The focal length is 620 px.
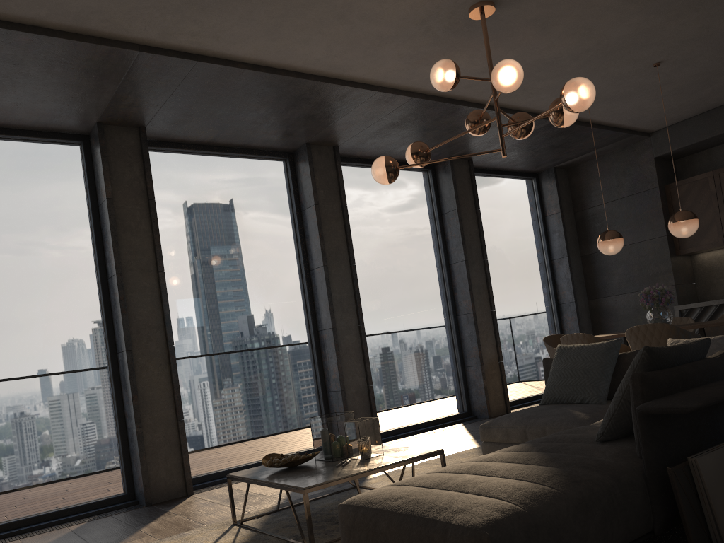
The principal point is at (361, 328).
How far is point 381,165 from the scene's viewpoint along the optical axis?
4087 millimetres

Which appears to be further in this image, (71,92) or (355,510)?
(71,92)

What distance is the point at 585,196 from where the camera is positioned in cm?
828

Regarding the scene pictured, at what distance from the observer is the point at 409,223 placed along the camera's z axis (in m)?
7.05

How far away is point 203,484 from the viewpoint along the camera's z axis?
5223mm

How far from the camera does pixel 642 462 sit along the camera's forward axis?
2.48 meters

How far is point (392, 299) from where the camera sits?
22.2 feet

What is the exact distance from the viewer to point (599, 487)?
2.26m

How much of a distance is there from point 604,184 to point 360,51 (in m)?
4.77

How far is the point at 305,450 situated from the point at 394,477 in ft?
5.54

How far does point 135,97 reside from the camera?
15.0 ft

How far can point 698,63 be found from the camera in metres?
5.56

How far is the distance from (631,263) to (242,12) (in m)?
5.90

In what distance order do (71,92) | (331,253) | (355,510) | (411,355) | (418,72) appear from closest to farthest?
1. (355,510)
2. (71,92)
3. (418,72)
4. (331,253)
5. (411,355)

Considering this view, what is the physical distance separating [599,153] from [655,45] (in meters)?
2.89

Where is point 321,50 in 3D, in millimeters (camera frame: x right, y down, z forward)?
(-284, -1942, 4359)

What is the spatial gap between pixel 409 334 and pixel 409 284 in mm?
556

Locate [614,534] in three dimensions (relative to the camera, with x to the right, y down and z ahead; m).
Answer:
(0.90, 0.74, 2.23)

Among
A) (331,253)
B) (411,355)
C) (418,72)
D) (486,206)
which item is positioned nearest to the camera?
(418,72)

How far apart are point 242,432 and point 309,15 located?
3.44m

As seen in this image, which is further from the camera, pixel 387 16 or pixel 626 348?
pixel 626 348

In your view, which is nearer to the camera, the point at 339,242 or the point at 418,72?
the point at 418,72

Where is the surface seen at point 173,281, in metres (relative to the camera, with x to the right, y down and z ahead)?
(-1.63, -0.41, 5.40)
